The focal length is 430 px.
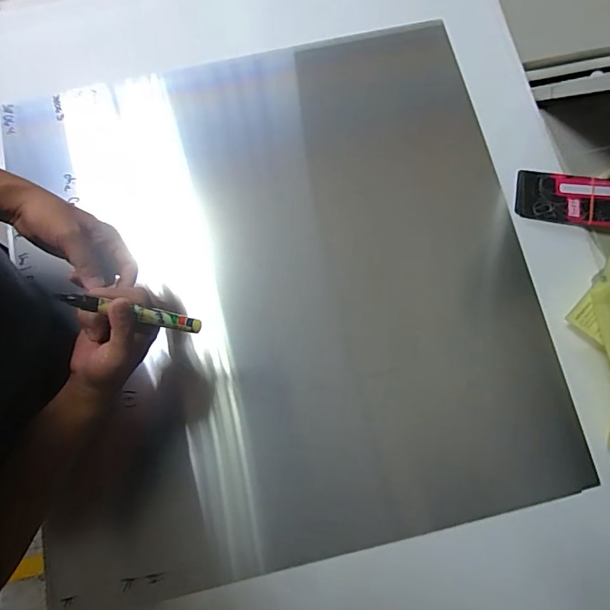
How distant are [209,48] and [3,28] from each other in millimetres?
304

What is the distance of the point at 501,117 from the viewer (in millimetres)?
670

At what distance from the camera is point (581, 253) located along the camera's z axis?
0.613 meters

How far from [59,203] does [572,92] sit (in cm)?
64.1

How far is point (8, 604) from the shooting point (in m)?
1.182

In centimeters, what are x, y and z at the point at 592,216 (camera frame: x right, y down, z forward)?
(39.4, -12.2, 61.1)

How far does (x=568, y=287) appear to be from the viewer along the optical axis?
60.7 centimetres

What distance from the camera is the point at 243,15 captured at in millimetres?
673

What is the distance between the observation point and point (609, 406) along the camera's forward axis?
1.913 ft

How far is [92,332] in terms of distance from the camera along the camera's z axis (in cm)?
41.1

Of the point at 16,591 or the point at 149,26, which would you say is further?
the point at 16,591

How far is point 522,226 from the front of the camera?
62.4 cm

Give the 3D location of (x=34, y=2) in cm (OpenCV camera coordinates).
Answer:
(-41.3, -46.2, 63.2)

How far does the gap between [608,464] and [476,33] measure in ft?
2.094

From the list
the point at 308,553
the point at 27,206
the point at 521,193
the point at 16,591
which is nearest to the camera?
the point at 27,206

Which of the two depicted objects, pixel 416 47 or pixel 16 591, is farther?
pixel 16 591

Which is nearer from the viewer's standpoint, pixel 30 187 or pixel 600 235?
pixel 30 187

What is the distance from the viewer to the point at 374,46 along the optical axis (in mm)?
655

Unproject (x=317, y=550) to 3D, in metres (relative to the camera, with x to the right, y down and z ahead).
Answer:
(0.014, 0.306, 0.552)

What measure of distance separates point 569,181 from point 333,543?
0.583 meters

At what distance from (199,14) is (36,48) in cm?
25.6

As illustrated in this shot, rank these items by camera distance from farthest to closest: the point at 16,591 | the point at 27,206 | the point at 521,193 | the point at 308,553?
the point at 16,591 → the point at 521,193 → the point at 308,553 → the point at 27,206

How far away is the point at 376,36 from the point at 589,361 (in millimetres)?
554
